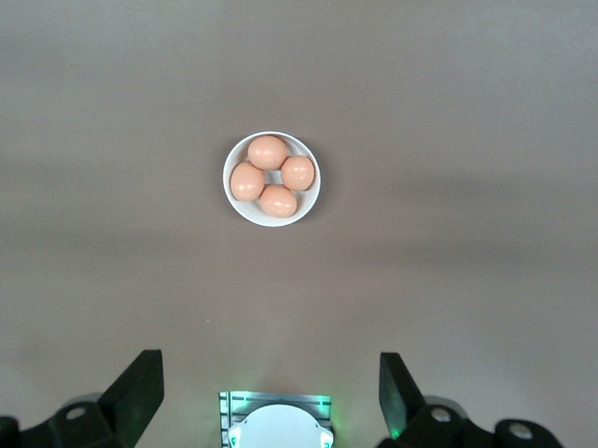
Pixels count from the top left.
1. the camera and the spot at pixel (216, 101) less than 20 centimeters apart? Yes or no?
No
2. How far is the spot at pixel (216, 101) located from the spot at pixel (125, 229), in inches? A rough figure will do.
I get 9 inches.
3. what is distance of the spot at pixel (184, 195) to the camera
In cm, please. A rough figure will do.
51 centimeters from the camera.
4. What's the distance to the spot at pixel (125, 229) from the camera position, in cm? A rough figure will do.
I'd say 54 centimeters.
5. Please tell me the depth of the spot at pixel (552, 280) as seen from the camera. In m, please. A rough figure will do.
0.55 meters, roughly.
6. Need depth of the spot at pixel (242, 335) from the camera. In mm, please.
Roughly 601 millimeters from the viewpoint.
